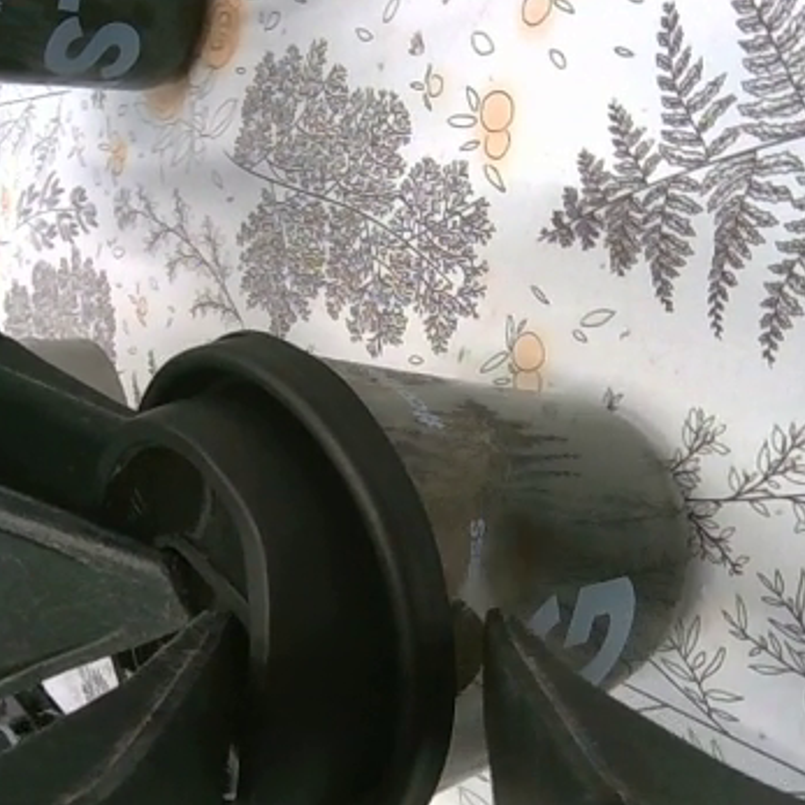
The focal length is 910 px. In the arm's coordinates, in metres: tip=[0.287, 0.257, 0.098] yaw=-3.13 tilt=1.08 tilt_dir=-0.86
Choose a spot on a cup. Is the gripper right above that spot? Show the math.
Cup: at (73, 19)
Where the gripper would land: (641, 576)
Gap right in the picture ≈ -0.183 m
Gap up in the picture ≈ 0.158 m
Picture right, in the arm's axes = (cos(yaw), sin(yaw)) = (cos(-3.13), sin(-3.13)) = (-1.000, -0.012)
Picture up, in the arm's axes = (-sin(yaw), cos(yaw)) = (0.012, -1.000)
Move = gap right · picture right + gap up · picture up = -0.183 · (-1.000, -0.012) + 0.158 · (0.012, -1.000) = (0.185, -0.156) m
Target = tip + move = (0.287, 0.257) + (0.185, -0.156) = (0.472, 0.101) m
Distance to move = √(0.185² + (-0.156)²) = 0.242 m
Lined up (within 0.02 m)? 0.242 ≥ 0.02, so no
